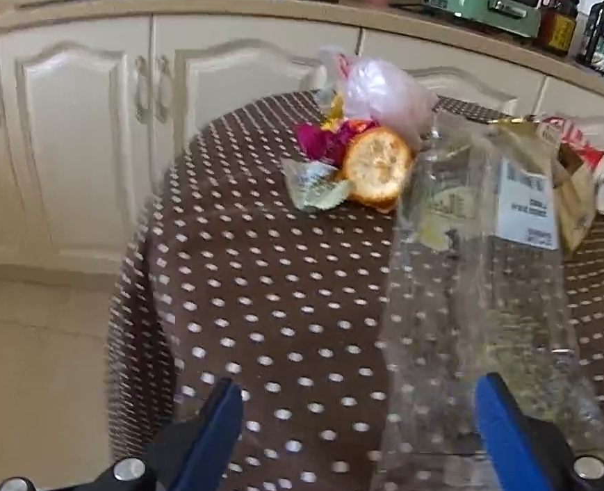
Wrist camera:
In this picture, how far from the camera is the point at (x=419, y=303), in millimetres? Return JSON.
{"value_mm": 180}
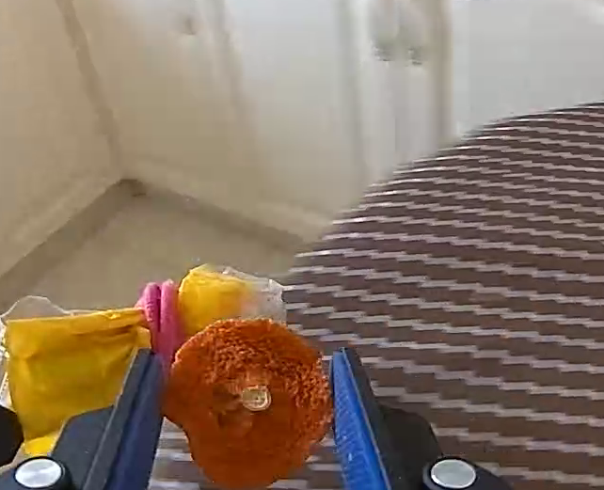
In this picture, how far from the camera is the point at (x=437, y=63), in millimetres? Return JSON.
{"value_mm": 777}
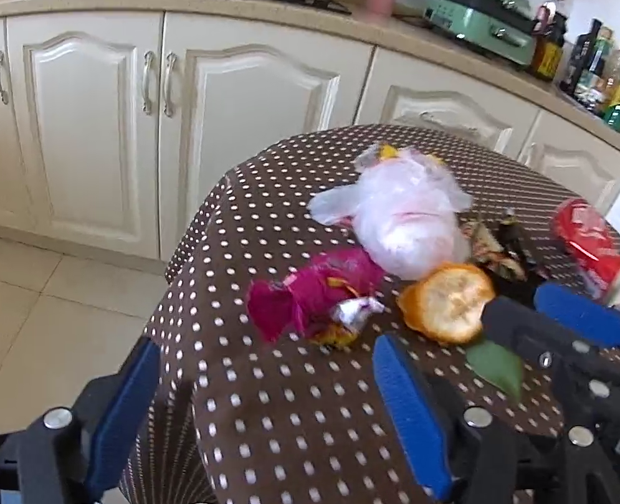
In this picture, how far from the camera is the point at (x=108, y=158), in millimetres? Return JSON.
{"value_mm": 798}
